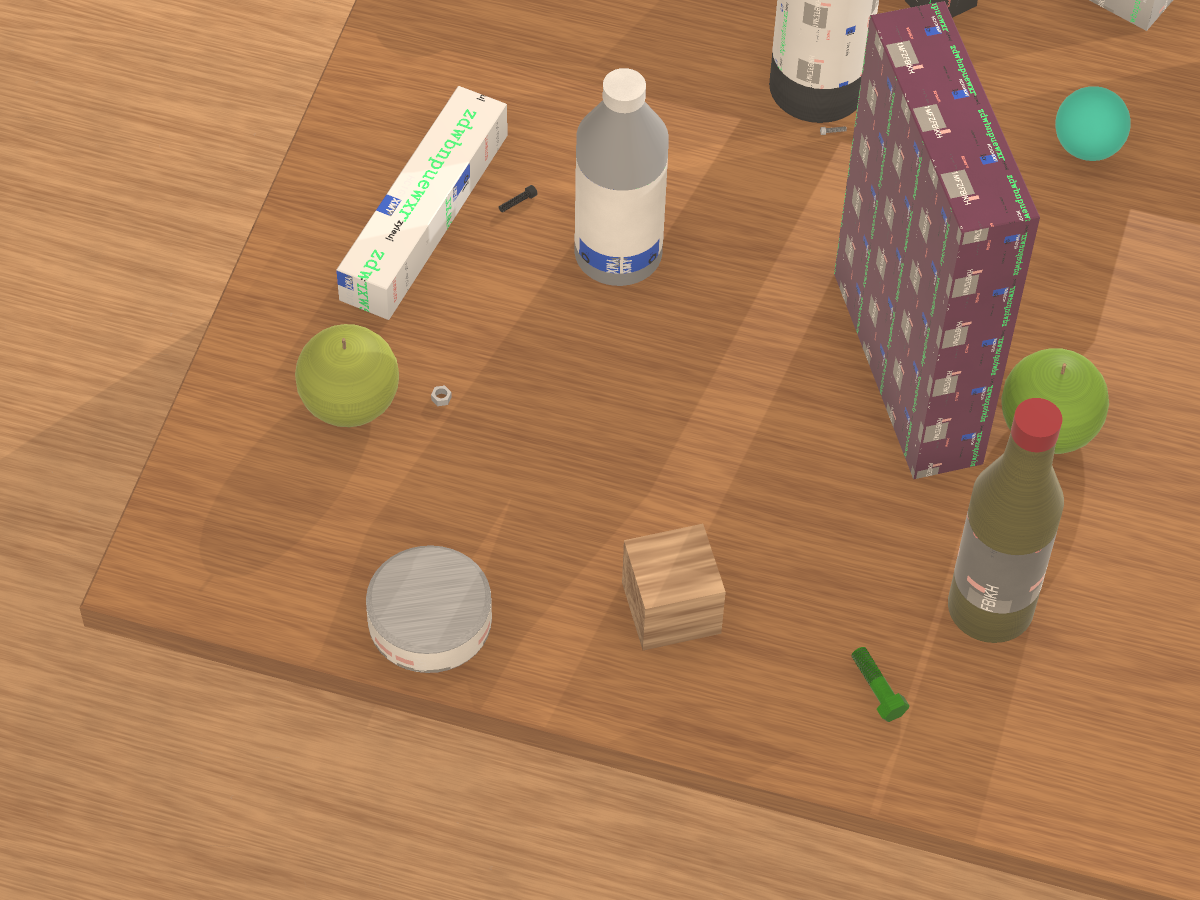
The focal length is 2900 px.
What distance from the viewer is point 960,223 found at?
1.830 meters

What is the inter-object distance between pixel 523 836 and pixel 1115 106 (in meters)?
0.956

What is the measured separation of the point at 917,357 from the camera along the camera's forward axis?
6.519ft

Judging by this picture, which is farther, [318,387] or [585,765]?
[585,765]

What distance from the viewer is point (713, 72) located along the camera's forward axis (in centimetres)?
227.3

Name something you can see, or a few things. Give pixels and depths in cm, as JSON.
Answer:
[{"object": "bottle", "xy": [620, 184], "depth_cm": 205.6}, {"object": "bolt", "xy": [880, 686], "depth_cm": 195.4}]

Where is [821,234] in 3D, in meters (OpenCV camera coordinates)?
(0.167, -0.163, 2.186)

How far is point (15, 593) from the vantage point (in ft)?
9.462

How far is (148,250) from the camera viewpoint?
312.5 centimetres

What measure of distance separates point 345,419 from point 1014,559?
484 millimetres

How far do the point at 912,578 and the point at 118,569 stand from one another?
552 millimetres

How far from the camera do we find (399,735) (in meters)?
2.803

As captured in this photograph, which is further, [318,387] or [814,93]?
[814,93]

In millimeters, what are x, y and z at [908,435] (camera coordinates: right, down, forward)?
(219, -10, 2052)

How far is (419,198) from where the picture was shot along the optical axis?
2149 mm

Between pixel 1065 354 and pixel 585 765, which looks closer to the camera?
pixel 1065 354

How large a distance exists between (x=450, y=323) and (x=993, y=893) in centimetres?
91.3

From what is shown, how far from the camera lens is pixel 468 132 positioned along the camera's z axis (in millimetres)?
2185
